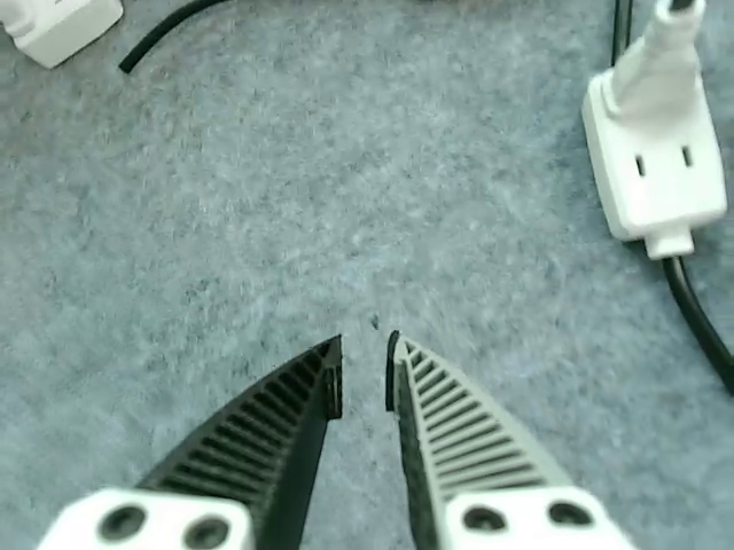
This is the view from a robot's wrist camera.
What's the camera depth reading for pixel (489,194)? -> 17.4cm
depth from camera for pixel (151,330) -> 20.1cm
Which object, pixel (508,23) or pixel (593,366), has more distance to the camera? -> pixel (508,23)
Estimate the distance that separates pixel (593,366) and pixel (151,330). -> 15.6cm
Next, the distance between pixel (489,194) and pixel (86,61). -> 18.9cm
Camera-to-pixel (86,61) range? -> 23.4cm
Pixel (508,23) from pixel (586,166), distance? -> 5.9cm
